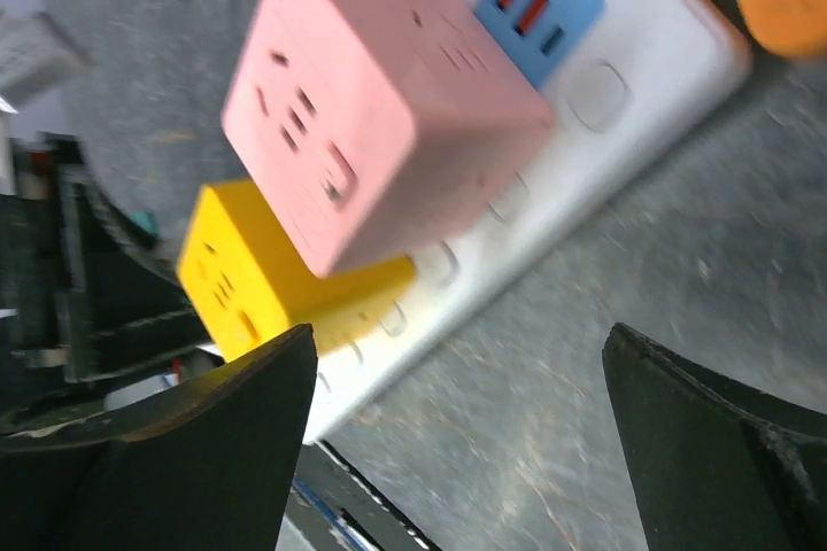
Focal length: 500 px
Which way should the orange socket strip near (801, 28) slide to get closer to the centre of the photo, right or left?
left
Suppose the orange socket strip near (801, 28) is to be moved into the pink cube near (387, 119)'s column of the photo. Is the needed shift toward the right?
no
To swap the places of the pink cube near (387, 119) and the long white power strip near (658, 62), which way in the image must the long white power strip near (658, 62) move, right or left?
left
